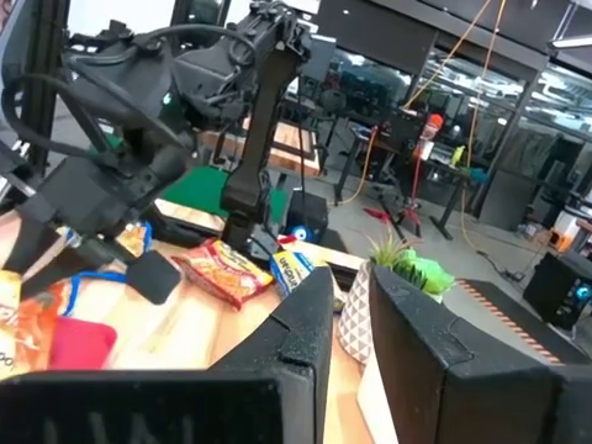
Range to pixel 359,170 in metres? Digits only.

4.87

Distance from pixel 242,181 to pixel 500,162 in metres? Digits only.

5.04

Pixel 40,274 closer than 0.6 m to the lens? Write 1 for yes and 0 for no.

1

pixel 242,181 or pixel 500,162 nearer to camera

pixel 242,181

